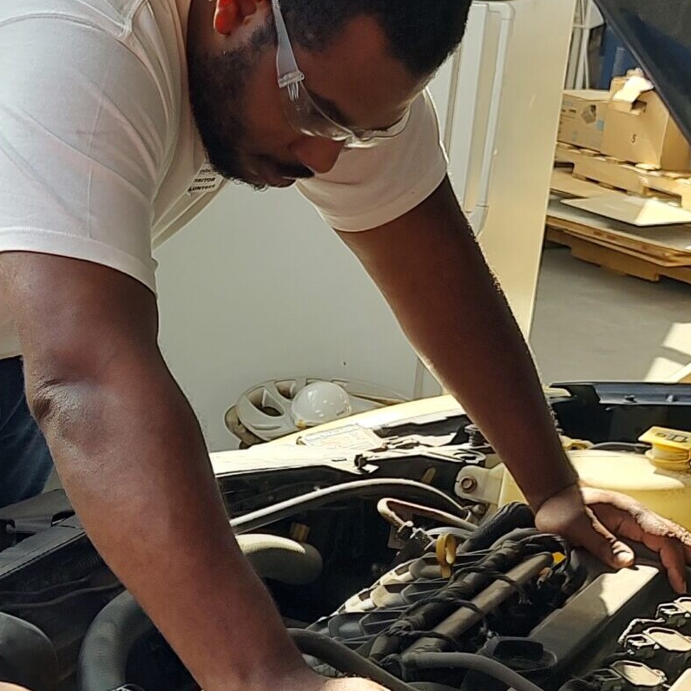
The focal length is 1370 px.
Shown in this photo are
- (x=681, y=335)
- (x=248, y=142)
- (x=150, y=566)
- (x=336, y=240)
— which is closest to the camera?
(x=150, y=566)

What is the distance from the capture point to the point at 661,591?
188 cm

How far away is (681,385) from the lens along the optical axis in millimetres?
2503

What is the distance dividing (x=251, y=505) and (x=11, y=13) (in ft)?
2.61

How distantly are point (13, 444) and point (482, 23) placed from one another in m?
2.18

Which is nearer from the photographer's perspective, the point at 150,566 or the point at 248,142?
the point at 150,566

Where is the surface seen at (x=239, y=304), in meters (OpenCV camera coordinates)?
(-0.34, -0.13, 4.43)

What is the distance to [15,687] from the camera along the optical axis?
856 millimetres

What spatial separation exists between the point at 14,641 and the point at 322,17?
73 cm

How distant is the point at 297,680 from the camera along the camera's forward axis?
1256mm

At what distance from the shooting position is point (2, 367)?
211cm

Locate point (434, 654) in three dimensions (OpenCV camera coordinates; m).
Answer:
(0.10, 0.35, 1.53)

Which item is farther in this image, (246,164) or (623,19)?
(246,164)

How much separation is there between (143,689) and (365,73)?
2.57 ft

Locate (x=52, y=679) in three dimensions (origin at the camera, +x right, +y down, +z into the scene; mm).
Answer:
(-311, 355, 1457)

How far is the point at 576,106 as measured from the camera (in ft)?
23.1

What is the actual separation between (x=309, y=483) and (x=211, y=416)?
2556 mm

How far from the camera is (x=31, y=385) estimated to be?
1427mm

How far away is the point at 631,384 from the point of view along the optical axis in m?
2.55

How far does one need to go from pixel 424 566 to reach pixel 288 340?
105 inches

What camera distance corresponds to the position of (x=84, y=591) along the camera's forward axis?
5.60 ft

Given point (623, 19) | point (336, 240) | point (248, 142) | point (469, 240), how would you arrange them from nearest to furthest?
point (623, 19) → point (248, 142) → point (469, 240) → point (336, 240)

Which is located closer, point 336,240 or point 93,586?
point 93,586
